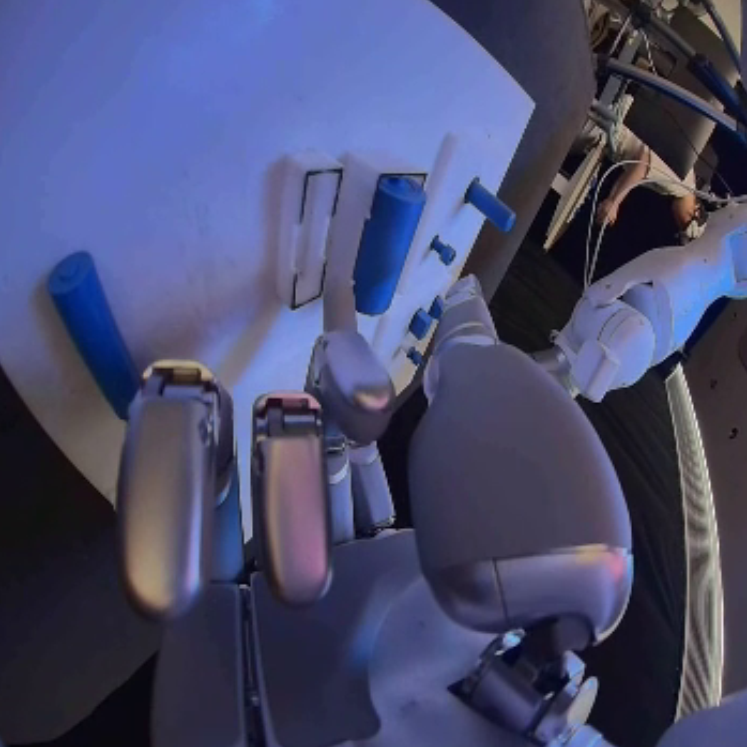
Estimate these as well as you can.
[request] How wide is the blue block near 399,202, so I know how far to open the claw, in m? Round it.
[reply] I'd say 0.02 m.
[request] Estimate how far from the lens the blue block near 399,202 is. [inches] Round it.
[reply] 5 in from the camera.
